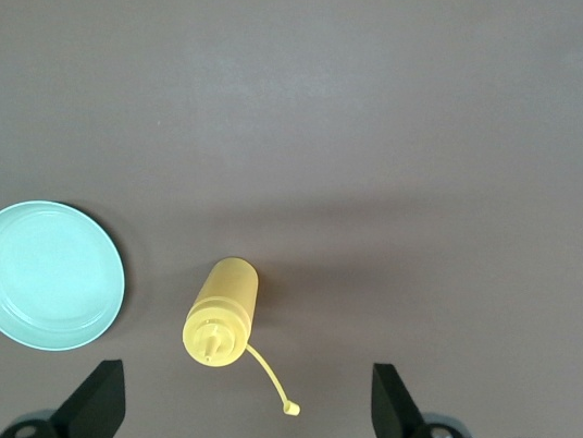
**Find the mint-green plate. Give the pixel, then the depth in cm.**
(x=47, y=275), 54.2 cm

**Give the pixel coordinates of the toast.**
not visible

**Estimate how far from the lens the yellow mustard bottle is. Answer in cm.**
38.8

